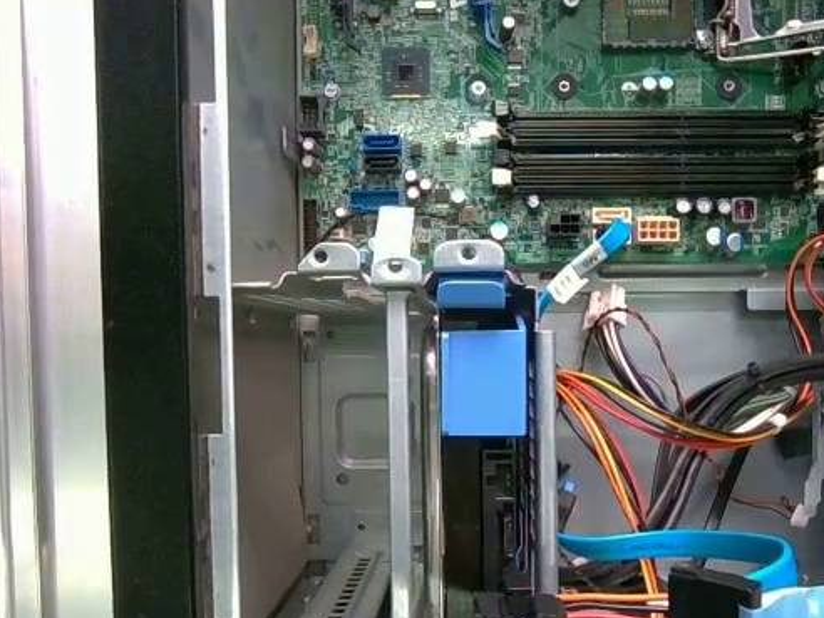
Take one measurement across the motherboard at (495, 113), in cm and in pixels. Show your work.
Physical span ≈ 23.0 cm
Endpoints: (300, 113), (823, 113)
Span in pixels = 823 − 300 = 523 px
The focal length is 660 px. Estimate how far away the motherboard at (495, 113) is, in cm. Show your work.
Distance from the camera = focal length × physical span / span in pixels = 660 × 23.0 / 523 = 29.0 cm
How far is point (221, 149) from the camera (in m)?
0.153
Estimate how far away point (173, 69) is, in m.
0.145
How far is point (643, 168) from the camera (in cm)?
29.6
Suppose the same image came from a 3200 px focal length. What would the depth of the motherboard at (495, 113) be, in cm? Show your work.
Distance from the camera = focal length × physical span / span in pixels = 3200 × 23.0 / 523 = 140.7 cm
